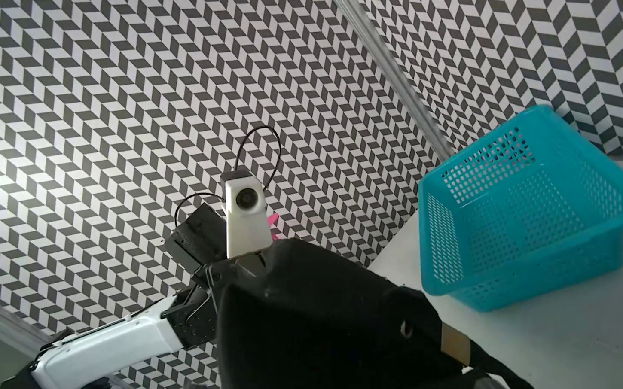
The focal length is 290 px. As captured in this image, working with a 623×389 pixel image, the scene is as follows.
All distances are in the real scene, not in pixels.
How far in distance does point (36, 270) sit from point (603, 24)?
104.5cm

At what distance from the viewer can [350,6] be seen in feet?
2.355

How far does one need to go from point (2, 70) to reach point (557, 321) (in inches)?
38.49

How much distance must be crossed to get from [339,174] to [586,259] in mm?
519

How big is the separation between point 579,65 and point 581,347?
1.235 ft

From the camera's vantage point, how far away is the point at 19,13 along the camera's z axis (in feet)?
1.832

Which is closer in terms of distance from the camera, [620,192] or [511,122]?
[620,192]

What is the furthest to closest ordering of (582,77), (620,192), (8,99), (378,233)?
1. (378,233)
2. (8,99)
3. (582,77)
4. (620,192)

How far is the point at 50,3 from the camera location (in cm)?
56.9

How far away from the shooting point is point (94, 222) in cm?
61.9

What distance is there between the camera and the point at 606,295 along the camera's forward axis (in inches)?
13.34

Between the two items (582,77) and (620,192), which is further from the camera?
(582,77)

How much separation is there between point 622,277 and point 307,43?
2.245 ft

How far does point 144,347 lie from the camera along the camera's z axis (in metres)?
0.336

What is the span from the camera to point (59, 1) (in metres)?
0.572

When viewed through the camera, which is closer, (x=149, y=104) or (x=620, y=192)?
(x=620, y=192)

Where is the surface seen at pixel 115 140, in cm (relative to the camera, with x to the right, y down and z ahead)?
(-41.0, -10.4, 61.6)

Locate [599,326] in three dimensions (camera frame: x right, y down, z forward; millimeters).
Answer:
(333, 143, 321)

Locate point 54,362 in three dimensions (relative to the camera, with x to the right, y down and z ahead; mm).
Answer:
(-313, 191, 334)

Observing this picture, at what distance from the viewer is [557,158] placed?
0.496m

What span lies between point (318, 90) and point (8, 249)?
2.422ft

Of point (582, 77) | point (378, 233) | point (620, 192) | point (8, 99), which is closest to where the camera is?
point (620, 192)

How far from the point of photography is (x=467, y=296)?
16.47 inches
